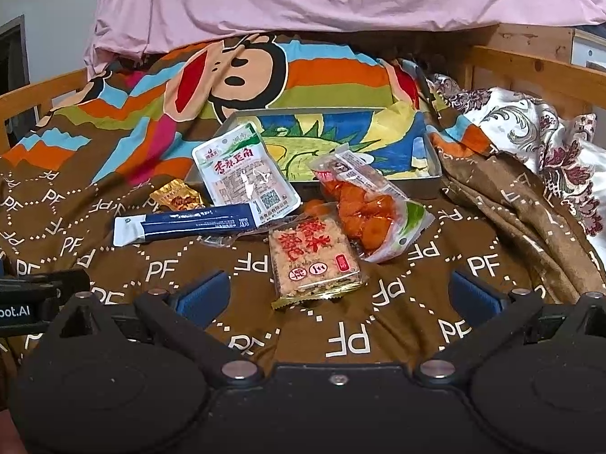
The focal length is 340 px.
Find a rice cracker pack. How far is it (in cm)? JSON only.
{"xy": [315, 257], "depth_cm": 30.3}
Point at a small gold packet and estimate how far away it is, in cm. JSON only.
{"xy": [178, 198], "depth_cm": 40.5}
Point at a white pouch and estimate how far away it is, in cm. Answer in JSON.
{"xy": [245, 173], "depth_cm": 42.3}
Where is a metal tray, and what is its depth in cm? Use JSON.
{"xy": [432, 182], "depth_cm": 42.0}
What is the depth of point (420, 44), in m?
1.01
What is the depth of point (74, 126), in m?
0.54
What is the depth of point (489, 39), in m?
0.73
